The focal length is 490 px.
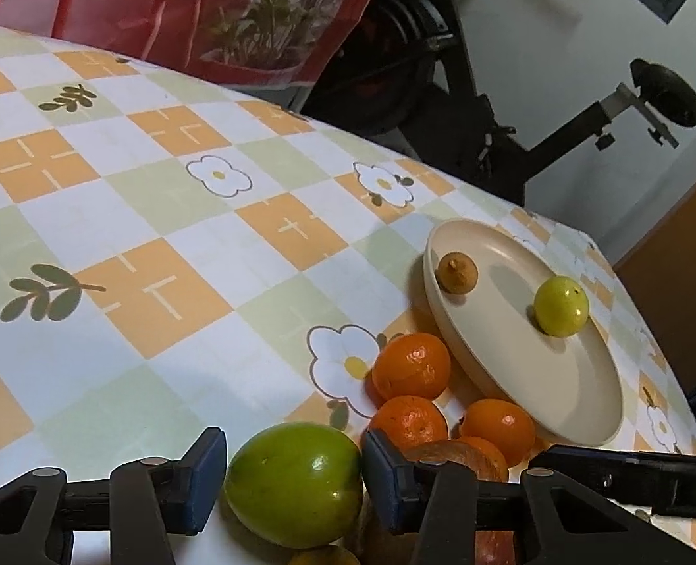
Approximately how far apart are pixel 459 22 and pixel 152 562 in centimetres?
136.4

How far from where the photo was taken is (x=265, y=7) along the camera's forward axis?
0.93 m

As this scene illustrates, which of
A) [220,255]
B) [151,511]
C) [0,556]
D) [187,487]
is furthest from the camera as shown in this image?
[220,255]

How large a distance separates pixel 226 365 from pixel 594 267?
1.770ft

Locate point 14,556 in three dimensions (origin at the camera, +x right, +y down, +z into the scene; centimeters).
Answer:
(-4.9, 4.1, 5.3)

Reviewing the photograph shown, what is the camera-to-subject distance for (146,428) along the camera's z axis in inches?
6.73

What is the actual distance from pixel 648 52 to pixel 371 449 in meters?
1.51

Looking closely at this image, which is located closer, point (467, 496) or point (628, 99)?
point (467, 496)

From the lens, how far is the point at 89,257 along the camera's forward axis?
20.8 centimetres

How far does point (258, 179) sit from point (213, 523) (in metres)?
0.23

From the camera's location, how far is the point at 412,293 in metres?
0.32

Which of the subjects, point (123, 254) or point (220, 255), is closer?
point (123, 254)

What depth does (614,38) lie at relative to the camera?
116.5 cm

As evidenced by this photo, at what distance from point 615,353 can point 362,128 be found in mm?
1108

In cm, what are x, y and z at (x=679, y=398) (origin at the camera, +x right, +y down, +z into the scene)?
(40.7, 12.7, 48.7)

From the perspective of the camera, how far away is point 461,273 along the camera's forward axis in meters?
0.32

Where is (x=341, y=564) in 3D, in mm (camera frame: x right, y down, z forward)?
(0, 96, 150)

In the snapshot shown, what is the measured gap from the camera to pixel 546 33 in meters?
1.27

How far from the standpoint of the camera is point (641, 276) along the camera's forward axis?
33.58 inches

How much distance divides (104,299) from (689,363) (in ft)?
3.40

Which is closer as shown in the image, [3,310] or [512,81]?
[3,310]

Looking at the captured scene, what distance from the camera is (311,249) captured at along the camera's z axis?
0.976 ft

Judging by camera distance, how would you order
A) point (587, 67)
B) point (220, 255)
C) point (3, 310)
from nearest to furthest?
point (3, 310) < point (220, 255) < point (587, 67)
